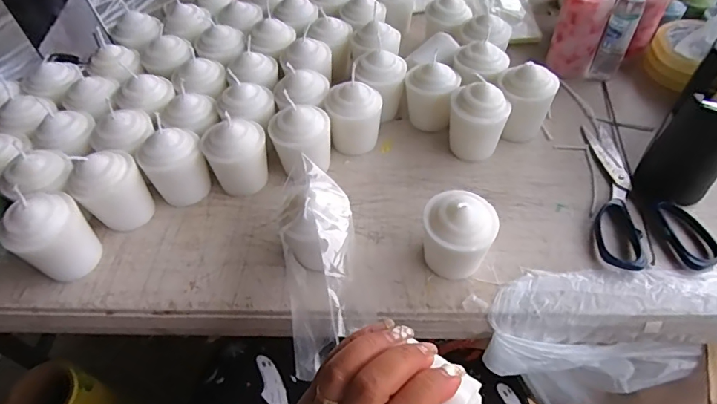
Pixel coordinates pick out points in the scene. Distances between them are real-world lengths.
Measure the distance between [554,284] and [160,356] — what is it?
1.127 meters

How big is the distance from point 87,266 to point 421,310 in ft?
0.968

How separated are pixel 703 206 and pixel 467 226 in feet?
0.820

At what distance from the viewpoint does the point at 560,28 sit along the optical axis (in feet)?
1.712

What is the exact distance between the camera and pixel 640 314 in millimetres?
363

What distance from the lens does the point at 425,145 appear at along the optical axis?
0.488 meters

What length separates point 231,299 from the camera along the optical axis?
38.5cm

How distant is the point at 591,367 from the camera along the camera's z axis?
411 mm

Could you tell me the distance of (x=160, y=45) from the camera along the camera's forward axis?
0.511 metres

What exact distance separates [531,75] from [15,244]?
0.468 meters

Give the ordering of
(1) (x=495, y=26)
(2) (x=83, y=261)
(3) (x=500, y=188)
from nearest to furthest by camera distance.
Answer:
(2) (x=83, y=261) < (3) (x=500, y=188) < (1) (x=495, y=26)

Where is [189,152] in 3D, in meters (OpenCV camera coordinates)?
(-0.155, -0.045, 0.416)

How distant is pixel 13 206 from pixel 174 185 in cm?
12.3

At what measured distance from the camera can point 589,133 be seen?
49.1 centimetres

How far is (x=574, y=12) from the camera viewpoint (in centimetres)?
49.8

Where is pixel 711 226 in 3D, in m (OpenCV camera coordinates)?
(0.314, 0.022, 0.404)

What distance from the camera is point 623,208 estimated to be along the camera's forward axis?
1.367 feet

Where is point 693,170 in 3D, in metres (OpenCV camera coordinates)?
(0.293, -0.028, 0.397)

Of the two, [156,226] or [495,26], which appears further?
[495,26]

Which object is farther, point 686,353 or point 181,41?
point 181,41

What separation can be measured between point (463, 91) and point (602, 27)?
0.203 m

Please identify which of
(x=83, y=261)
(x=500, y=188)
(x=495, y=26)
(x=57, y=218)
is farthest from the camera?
(x=495, y=26)

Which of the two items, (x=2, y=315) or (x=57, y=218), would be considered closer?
(x=57, y=218)
